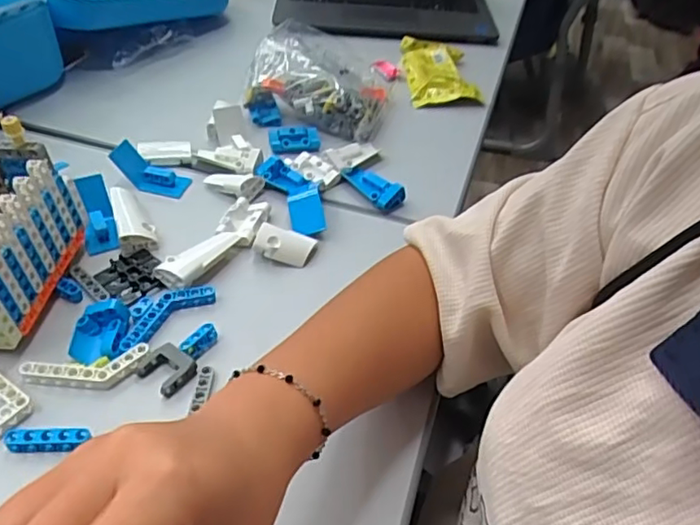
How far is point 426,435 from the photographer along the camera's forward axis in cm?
39.3

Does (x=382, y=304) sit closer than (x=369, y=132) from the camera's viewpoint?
Yes

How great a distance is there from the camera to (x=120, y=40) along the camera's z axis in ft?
2.303

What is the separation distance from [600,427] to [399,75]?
1.949 feet

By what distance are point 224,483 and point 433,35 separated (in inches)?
29.23

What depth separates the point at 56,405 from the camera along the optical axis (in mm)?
391

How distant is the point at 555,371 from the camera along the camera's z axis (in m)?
0.254

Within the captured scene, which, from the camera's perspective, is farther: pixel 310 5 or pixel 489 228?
pixel 310 5

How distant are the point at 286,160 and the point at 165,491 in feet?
1.430

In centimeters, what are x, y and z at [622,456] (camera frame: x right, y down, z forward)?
(10.5, 7.5, 23.1)

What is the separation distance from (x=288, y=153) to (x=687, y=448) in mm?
473

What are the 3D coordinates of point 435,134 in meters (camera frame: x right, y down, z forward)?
(0.097, -0.145, 0.681)

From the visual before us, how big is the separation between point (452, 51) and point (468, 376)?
53.7cm

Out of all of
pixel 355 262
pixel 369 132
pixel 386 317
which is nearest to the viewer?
pixel 386 317

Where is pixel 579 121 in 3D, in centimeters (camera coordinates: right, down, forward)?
(76.6, -47.1, 200.6)

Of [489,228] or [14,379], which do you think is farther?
[14,379]

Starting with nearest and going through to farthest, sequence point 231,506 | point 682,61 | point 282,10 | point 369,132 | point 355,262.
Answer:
1. point 231,506
2. point 355,262
3. point 369,132
4. point 282,10
5. point 682,61

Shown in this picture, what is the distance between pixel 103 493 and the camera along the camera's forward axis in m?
0.181

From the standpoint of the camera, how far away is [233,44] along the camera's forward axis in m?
0.835

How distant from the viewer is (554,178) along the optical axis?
314 millimetres

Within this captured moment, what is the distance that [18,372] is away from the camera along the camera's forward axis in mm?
399

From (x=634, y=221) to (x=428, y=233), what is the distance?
150 millimetres

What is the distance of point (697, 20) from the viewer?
2.369 metres
